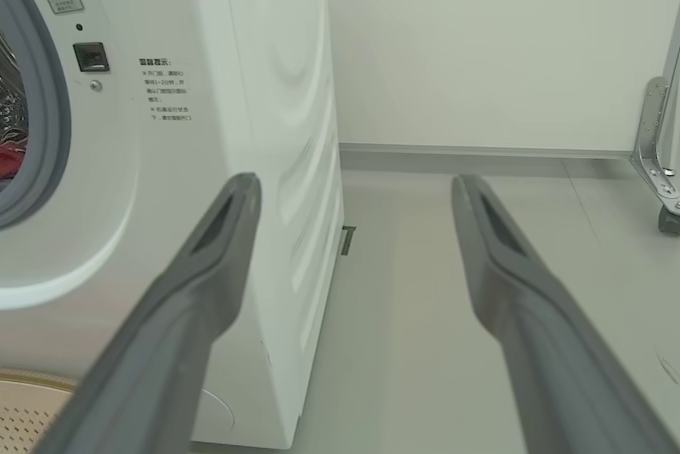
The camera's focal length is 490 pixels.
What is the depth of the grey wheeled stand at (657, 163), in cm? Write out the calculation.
True size ≈ 26.5 cm
Edges: (645, 91), (670, 233)
Size in the image = √((670 − 645)² + (233 − 91)²) = 144 px
Depth = focal length × true size ÷ size in the image = 490 × 26.5 ÷ 144 = 90.2 cm
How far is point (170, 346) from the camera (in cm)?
6.9
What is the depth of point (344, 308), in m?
0.763
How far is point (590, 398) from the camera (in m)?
0.062
